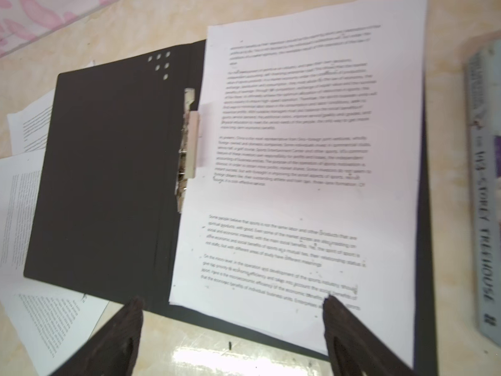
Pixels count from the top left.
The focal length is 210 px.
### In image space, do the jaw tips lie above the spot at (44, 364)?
Yes.

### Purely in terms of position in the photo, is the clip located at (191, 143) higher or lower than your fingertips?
Higher.

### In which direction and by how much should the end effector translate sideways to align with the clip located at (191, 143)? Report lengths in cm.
3.8 cm left.

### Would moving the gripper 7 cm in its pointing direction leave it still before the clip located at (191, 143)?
Yes.

